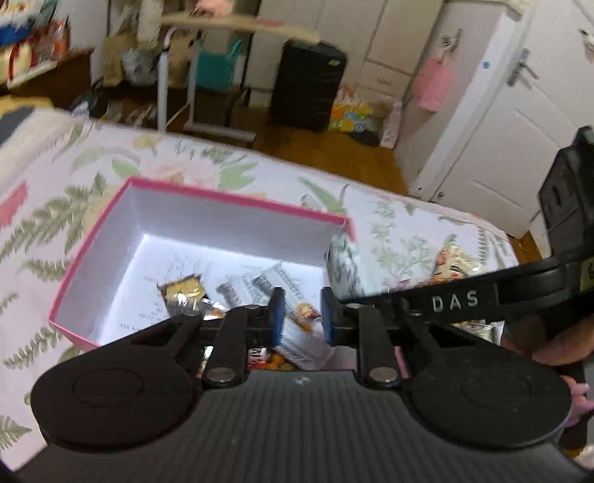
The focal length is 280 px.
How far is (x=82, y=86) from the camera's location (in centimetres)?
82.7

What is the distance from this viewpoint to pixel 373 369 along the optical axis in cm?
6.2

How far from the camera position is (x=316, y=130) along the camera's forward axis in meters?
1.640

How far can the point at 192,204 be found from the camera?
32.4 centimetres

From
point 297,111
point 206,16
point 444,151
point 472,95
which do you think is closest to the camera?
point 206,16

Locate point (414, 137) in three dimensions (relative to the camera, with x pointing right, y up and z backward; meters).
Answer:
(0.672, 0.536, -1.460)

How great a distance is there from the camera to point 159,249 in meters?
0.358

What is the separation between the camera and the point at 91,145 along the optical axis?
47.4 centimetres

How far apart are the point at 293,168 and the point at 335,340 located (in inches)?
19.77

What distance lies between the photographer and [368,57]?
57.15 inches

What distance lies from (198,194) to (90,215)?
22.5 centimetres

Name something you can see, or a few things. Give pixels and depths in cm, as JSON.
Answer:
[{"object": "gold foil packet", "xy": [183, 293], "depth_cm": 31.0}, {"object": "orange-printed packet", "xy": [306, 312], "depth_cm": 32.1}]

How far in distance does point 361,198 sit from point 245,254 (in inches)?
10.93

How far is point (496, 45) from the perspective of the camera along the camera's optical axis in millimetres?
782

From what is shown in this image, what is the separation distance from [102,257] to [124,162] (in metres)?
0.287

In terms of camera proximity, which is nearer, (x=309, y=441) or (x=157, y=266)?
(x=309, y=441)

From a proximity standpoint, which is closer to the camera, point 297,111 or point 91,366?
point 91,366

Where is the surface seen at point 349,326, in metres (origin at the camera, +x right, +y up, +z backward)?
(0.019, -0.036, -0.099)
